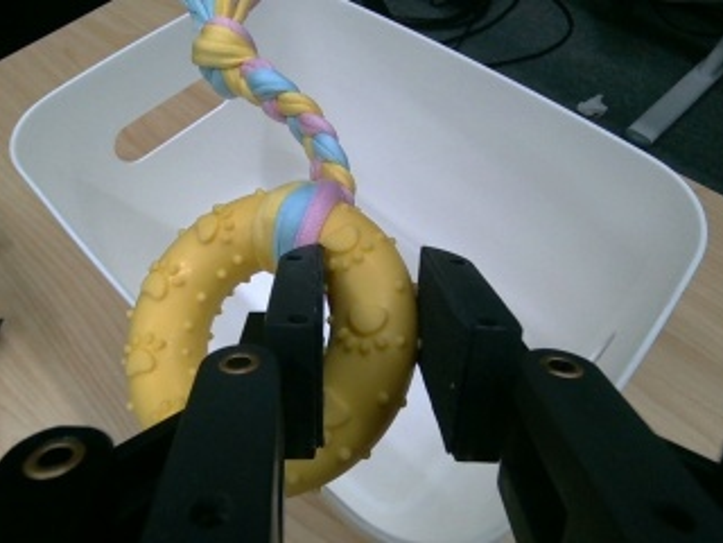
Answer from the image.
pixel 475,152 range from camera - 26.4 centimeters.
pixel 197,247 depth - 11.0 centimeters.
distance to pixel 480,512 minus distance to pixel 310,229 - 16.3 centimeters.
closer: pixel 710,288 or pixel 233,256 - Pixel 233,256.
pixel 102,320 depth value - 32.5 centimeters.
distance pixel 102,320 to pixel 710,288 - 41.2 centimeters.
3D distance between pixel 310,229 and pixel 475,152 - 18.3 centimeters.
direct distance pixel 197,247–pixel 233,256 - 0.8 centimeters.
